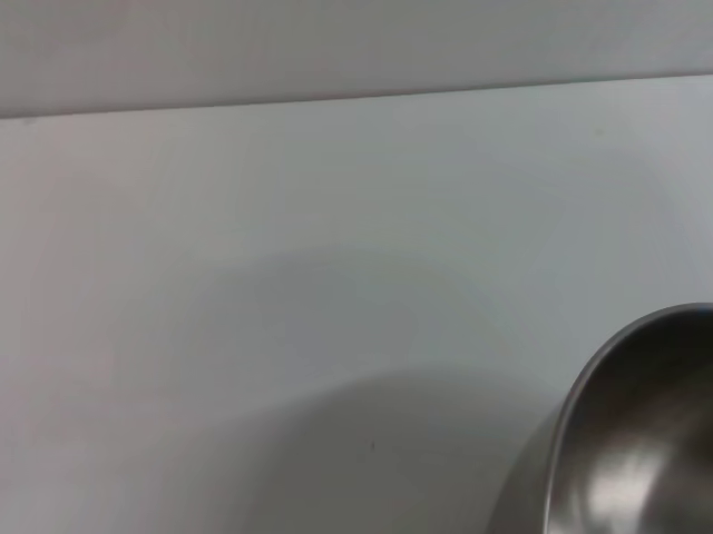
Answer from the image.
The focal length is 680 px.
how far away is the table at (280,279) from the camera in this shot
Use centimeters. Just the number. 30.3
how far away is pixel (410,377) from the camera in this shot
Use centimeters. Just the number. 29.1
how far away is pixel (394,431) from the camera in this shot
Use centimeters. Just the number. 27.6
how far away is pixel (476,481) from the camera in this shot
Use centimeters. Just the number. 27.3
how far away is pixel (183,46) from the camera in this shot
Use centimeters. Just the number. 30.9
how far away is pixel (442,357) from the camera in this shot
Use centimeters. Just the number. 30.0
